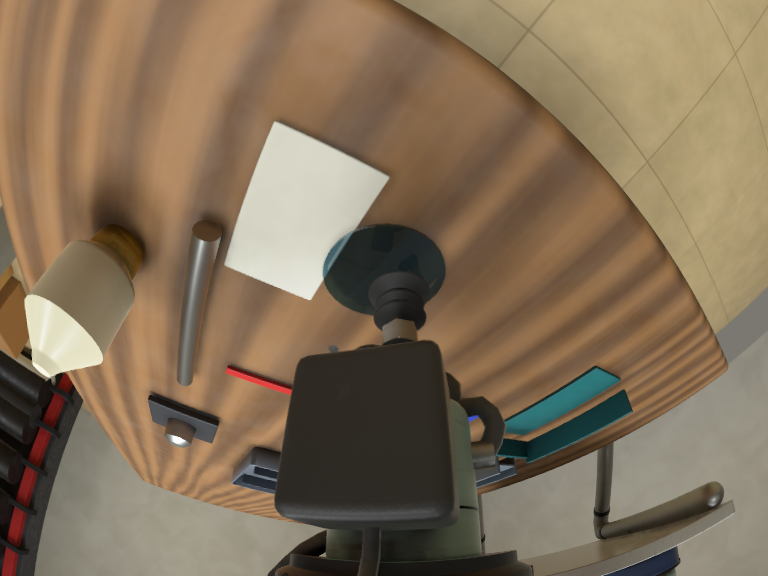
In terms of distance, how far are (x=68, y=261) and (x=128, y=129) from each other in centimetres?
7.2

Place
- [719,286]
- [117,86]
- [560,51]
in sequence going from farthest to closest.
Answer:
1. [719,286]
2. [560,51]
3. [117,86]

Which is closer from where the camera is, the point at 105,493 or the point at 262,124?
the point at 262,124

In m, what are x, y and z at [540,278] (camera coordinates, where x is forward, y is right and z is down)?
(0.181, 0.092, -0.006)

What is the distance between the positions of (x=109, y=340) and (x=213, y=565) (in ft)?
14.178

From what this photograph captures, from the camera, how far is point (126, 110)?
108 millimetres

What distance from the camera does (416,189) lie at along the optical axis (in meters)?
0.145

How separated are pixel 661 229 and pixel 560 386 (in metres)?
1.225

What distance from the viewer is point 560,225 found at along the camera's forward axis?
6.10 inches

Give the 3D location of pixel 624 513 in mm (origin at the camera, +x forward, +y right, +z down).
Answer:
(2225, 2448, 2295)

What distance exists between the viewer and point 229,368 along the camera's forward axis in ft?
0.810

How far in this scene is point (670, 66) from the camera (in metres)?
0.577

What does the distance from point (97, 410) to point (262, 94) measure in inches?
23.77

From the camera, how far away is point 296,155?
13.0 cm

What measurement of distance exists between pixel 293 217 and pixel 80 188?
0.139 metres

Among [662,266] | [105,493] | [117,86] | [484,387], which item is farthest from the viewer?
[105,493]

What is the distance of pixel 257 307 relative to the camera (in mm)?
201

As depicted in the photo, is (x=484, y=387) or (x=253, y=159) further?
(x=484, y=387)

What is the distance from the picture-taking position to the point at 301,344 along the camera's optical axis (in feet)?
0.745

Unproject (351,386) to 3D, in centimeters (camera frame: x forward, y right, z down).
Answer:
(6.2, -0.6, 1.9)

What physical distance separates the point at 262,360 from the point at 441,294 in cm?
14.7

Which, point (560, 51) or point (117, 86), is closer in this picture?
point (117, 86)

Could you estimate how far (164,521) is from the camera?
2558mm
